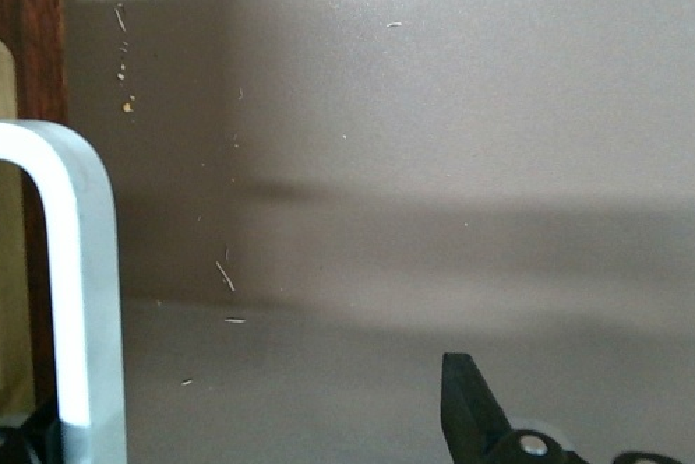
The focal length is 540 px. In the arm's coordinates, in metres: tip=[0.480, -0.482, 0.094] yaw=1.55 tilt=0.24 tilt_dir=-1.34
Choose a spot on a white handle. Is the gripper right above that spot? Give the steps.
White handle: at (64, 167)
Spot straight below the gripper: (347, 255)
Error right in the image ≈ -0.027 m
Error up in the image ≈ 0.069 m
Image right, in the arm's axes = (cos(yaw), sin(yaw)) = (cos(1.55), sin(1.55)) = (0.021, 1.000)
Image up, in the arm's axes = (-sin(yaw), cos(yaw)) = (-1.000, 0.021)
Move = error right * image right + error up * image up = -0.027 * (0.021, 1.000) + 0.069 * (-1.000, 0.021) = (-0.070, -0.026) m
Target = tip + move = (0.480, -0.482) + (-0.070, -0.026) = (0.410, -0.508) m
Length of the move = sqrt((-0.070)^2 + (-0.026)^2) = 0.075 m
Lined up (within 0.02 m)? 0.075 >= 0.02, so no
